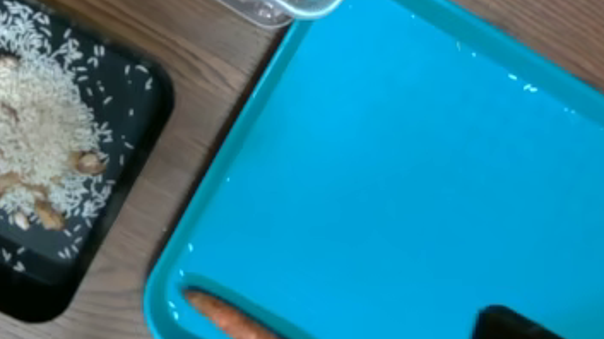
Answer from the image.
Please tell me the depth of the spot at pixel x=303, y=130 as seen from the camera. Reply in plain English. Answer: Somewhere near 385mm.
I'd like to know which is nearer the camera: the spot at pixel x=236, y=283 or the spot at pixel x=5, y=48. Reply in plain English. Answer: Looks like the spot at pixel x=5, y=48.
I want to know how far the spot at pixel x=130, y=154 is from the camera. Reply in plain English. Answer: It's 363mm away.
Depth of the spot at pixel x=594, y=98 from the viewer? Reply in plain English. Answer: Roughly 411mm.
